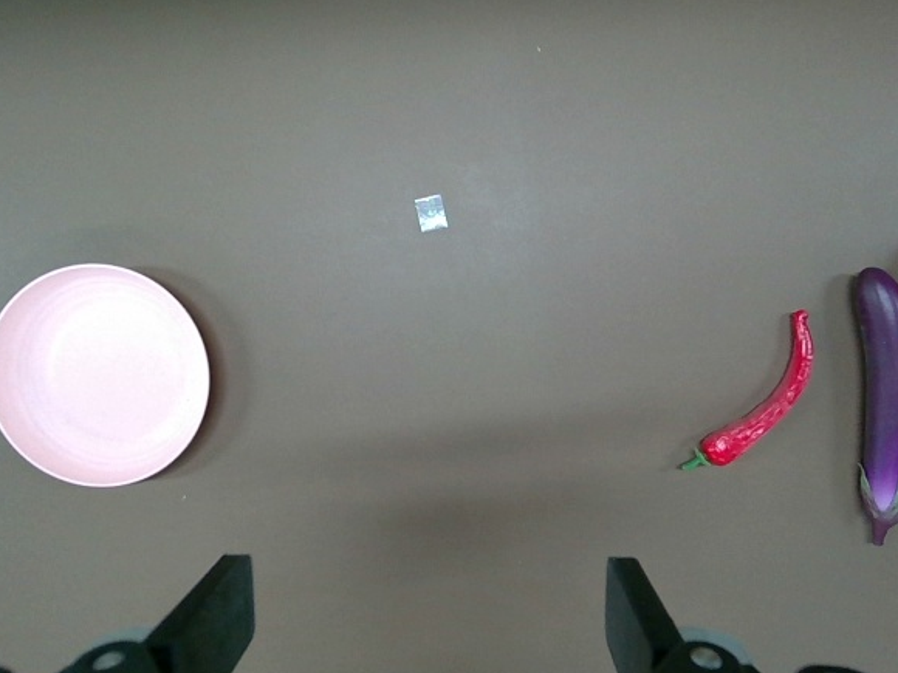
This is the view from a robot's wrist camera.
<question>What's the offset between my fingertips and the small pale scrap at <431, 214>, per axis of my own frame? I need it in cm. Number only. Count right and down and forward as positive.</question>
<answer>-2.5, -14.5, +38.9</answer>
<question>How far do I shift left or right to line up with the curved red chili pepper at <728, 444>? I need it in cm. Number only. Use signs: + is right.</question>
<answer>+23.9</answer>
<question>What's the depth of the curved red chili pepper at <728, 444> in this frame? I need it in cm. Number only.</question>
<answer>53.0</answer>
